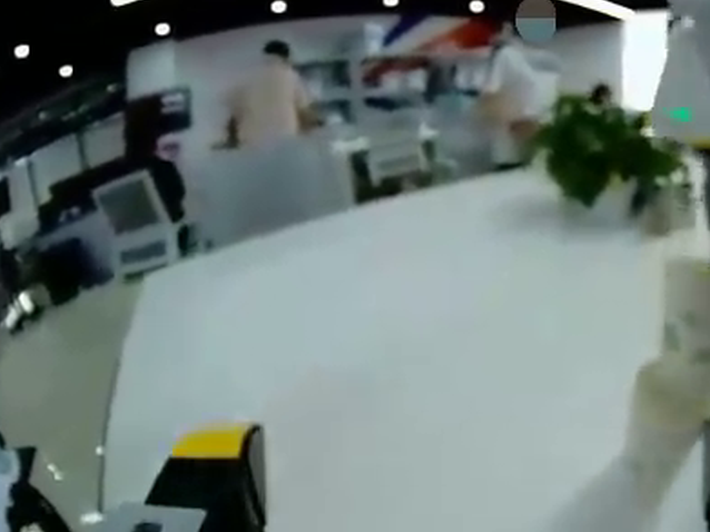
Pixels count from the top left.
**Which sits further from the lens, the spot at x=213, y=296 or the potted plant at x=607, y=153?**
spot at x=213, y=296

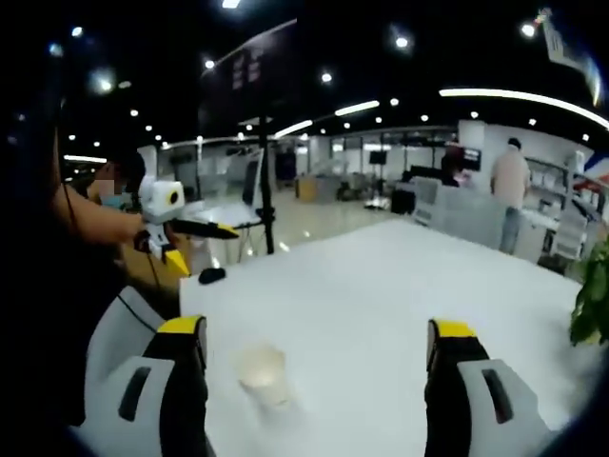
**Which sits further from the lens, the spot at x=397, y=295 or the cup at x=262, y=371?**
spot at x=397, y=295

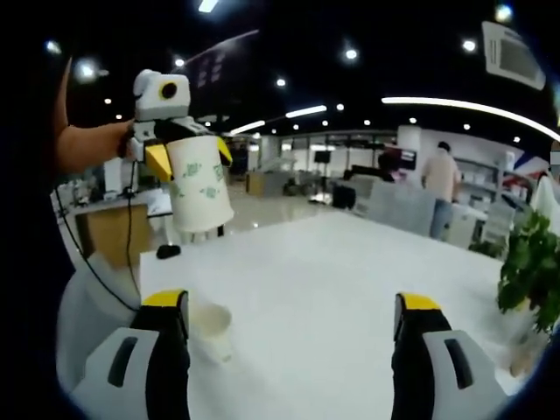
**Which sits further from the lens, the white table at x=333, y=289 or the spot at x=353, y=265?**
spot at x=353, y=265

